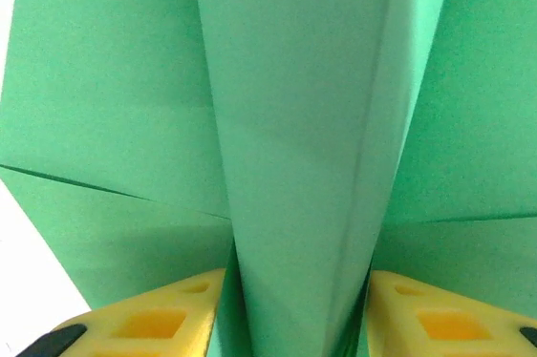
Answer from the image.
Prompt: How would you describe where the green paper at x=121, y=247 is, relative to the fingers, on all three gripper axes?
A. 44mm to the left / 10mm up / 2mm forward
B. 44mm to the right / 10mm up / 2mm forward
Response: A

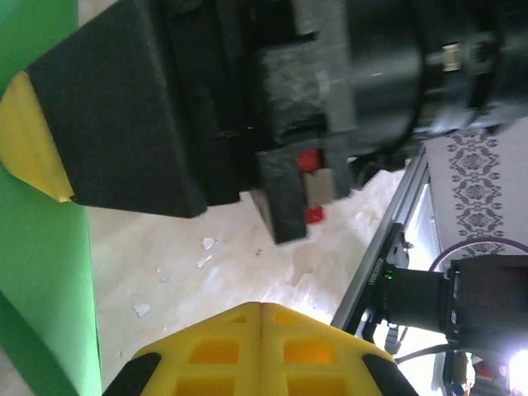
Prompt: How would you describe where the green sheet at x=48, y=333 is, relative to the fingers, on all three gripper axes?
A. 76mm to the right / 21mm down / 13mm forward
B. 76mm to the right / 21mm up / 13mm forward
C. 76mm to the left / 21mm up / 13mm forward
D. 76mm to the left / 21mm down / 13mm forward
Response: D

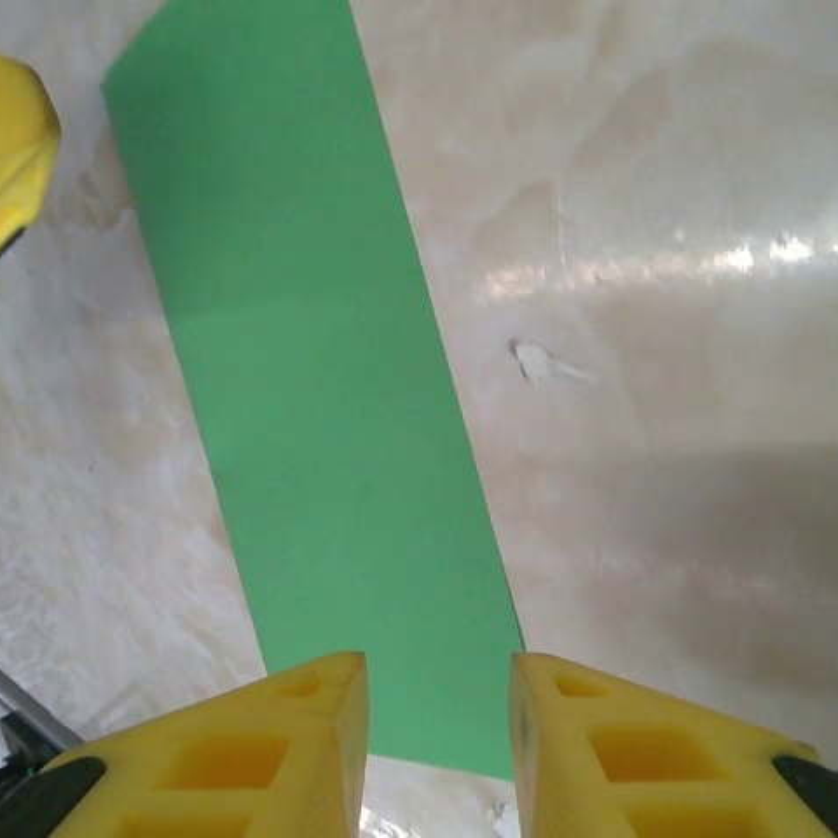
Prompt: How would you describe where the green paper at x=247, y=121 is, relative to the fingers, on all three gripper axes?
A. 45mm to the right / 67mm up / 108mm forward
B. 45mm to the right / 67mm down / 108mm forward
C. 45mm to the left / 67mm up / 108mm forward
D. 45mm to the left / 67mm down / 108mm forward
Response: C

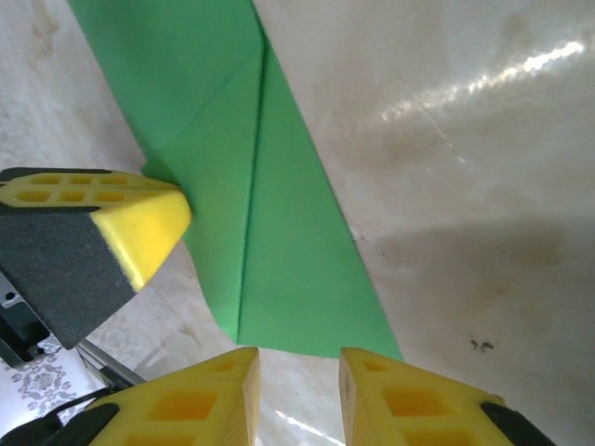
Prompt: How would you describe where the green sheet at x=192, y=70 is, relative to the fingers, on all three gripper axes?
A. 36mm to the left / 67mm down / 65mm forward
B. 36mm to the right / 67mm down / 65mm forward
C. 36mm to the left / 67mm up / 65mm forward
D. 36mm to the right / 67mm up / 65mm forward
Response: C

